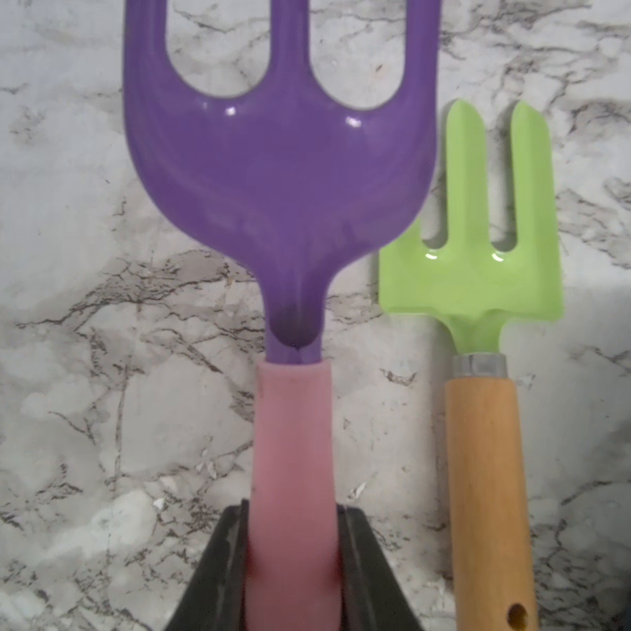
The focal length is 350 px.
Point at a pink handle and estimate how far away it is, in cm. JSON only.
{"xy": [293, 570], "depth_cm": 7.0}
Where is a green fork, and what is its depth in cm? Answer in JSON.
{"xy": [476, 285], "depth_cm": 13.8}
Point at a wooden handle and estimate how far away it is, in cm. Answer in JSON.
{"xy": [489, 522], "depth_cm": 10.9}
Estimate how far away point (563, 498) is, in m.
0.131
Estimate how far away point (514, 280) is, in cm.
13.8
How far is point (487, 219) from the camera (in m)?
0.142
